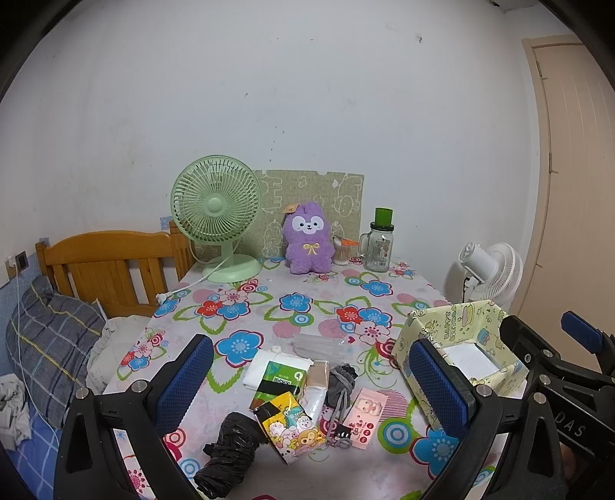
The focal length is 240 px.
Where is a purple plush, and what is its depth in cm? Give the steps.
Position in the image: (308, 240)
Opposite edges: (285, 241), (330, 236)
Span in pixels = √((330 − 285)² + (241 − 236)²) = 45 px
Physical span ≈ 13.2 cm
Depth = focal length × physical span ÷ span in pixels = 240 × 13.2 ÷ 45 = 70.4 cm
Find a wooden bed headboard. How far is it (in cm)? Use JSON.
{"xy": [112, 265], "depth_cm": 66.8}
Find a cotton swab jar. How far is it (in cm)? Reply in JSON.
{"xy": [342, 252], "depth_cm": 72.3}
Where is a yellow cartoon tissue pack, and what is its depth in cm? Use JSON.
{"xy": [290, 427], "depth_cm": 20.8}
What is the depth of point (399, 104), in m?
0.630
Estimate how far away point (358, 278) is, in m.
0.653
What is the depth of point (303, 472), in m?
0.187
